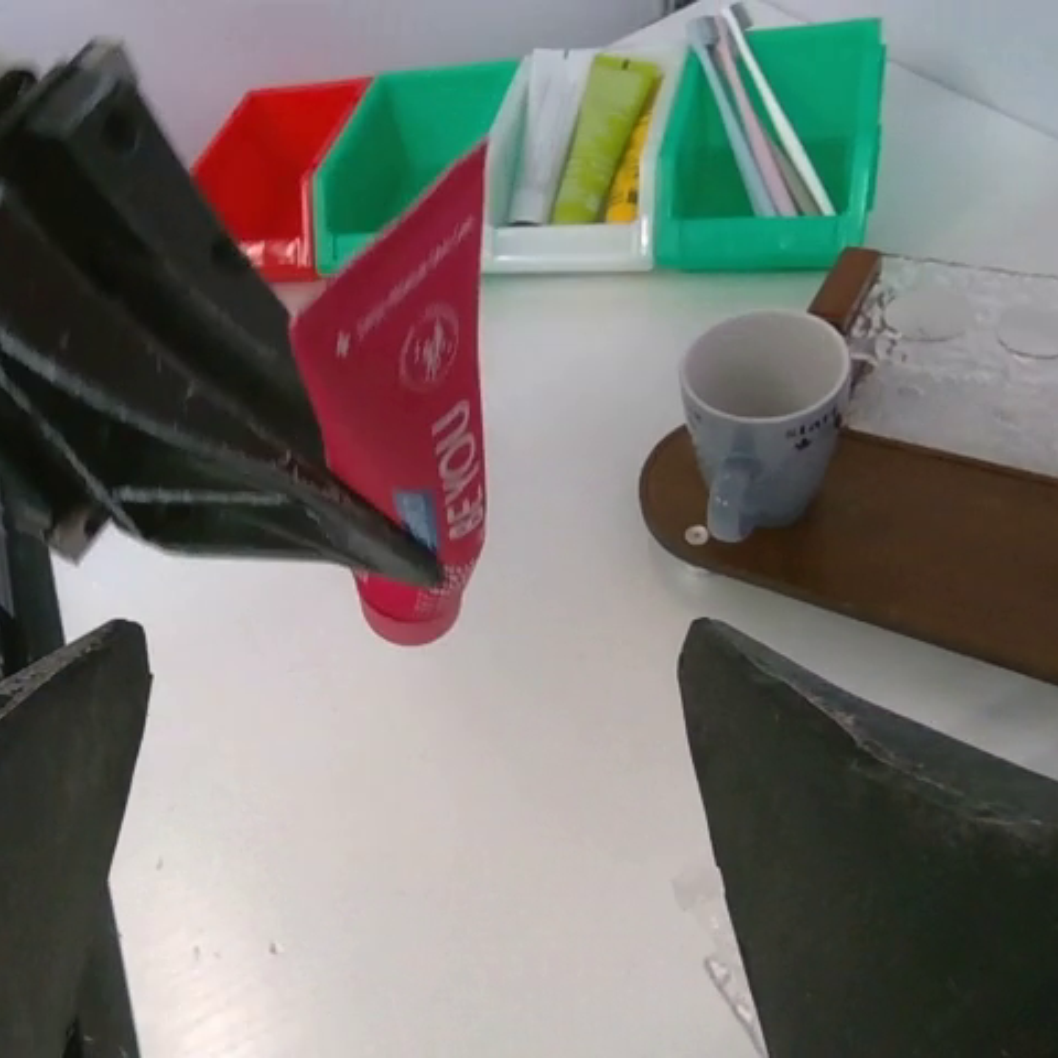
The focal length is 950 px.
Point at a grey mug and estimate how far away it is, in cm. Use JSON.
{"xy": [765, 373], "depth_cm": 42.7}
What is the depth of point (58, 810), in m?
0.11
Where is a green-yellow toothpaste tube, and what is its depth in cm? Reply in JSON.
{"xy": [622, 78], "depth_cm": 65.0}
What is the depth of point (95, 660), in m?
0.12
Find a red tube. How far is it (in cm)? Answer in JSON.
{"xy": [382, 336], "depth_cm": 14.8}
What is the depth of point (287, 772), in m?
0.47
